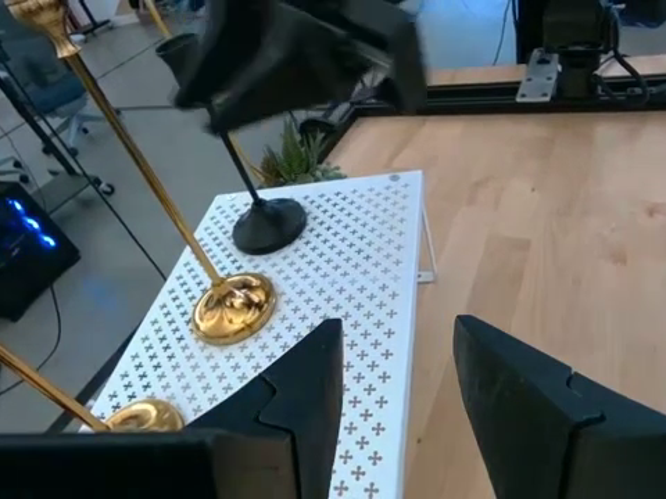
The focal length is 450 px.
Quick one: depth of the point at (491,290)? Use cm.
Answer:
46.2 cm
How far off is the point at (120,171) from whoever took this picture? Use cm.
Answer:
318.6 cm
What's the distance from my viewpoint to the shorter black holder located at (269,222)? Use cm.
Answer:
39.8 cm
